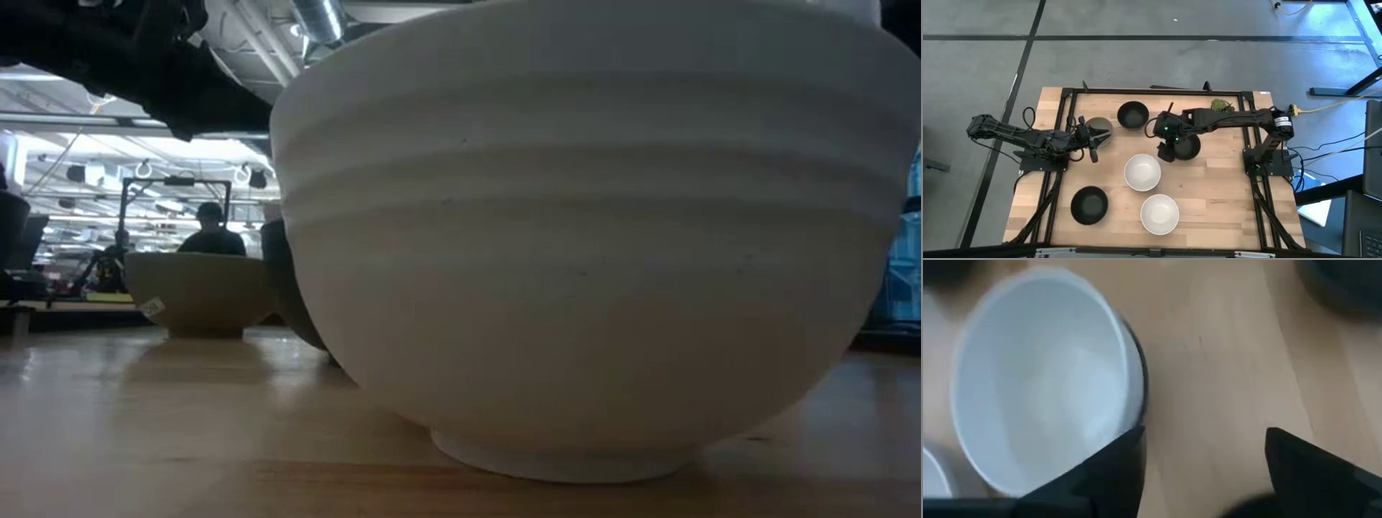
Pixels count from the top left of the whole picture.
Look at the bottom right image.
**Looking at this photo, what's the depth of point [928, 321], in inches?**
That's 13 inches.

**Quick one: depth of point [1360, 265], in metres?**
Somewhere near 0.26 metres.

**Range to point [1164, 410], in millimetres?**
Maybe 273 millimetres.

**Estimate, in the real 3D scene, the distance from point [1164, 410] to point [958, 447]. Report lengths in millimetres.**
Looks like 204 millimetres.

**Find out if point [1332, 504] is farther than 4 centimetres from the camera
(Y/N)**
Y

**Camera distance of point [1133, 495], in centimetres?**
That's 9 centimetres.

